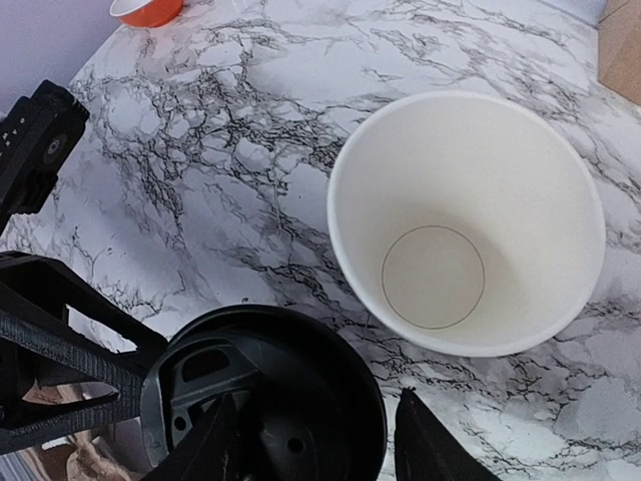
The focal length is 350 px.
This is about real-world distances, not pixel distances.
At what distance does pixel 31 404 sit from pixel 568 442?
0.293 m

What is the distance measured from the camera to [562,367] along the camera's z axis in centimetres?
17.2

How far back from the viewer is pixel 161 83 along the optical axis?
0.330 metres

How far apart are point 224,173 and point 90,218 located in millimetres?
153

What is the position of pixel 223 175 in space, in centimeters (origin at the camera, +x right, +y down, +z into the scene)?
(-7.1, -5.0, 26.9)

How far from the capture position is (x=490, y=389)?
181 mm

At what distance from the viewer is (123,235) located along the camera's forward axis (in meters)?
0.275

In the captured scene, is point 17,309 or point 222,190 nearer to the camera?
point 17,309

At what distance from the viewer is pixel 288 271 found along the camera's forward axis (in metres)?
0.232

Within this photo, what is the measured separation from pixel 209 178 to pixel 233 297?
0.331 feet

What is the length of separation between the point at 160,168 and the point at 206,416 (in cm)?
26.0

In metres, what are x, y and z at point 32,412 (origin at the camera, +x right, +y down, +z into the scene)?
(-0.106, 0.066, 0.089)

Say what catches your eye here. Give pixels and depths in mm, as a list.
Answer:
- black lid (271, 400): 89 mm
- open cup (467, 219): 175 mm

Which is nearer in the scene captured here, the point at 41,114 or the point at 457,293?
the point at 41,114

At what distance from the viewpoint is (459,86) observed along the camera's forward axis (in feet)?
0.823

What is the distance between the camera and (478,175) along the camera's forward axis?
132 millimetres

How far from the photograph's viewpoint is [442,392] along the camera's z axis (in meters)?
0.187
